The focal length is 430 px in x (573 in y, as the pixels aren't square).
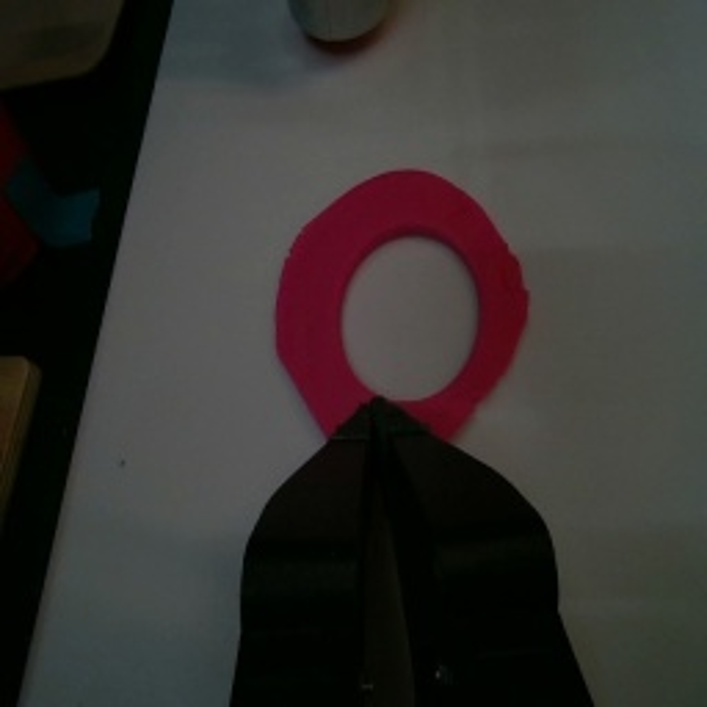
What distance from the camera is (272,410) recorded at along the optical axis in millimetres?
147

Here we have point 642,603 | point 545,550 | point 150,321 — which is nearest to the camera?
point 545,550

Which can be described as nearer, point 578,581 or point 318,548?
point 318,548

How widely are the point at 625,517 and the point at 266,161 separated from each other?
0.521 ft

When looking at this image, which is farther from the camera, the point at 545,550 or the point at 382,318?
the point at 382,318

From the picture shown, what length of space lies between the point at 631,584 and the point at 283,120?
175mm

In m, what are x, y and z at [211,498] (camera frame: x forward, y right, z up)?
(0.141, -0.048, -0.034)

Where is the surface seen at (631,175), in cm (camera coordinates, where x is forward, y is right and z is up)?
(15.5, 10.0, 5.0)

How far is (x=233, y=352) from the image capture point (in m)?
0.155

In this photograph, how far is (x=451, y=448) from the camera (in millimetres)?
103

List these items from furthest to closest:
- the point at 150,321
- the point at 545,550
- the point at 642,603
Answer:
the point at 150,321
the point at 642,603
the point at 545,550

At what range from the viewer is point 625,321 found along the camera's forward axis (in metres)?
0.140

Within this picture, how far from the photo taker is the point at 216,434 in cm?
14.7

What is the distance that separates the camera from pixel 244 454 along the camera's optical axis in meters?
0.144

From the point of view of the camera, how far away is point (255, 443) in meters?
0.144

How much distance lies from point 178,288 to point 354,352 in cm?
7.2

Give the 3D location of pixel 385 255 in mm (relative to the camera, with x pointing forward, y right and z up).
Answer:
(159, 11, 29)

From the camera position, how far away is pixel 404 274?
156 mm

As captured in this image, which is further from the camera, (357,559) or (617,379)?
(617,379)

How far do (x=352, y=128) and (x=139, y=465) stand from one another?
12.6cm

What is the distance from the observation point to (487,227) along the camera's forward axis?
0.155 meters

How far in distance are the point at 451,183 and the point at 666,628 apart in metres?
0.124

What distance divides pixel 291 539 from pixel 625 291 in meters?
0.129
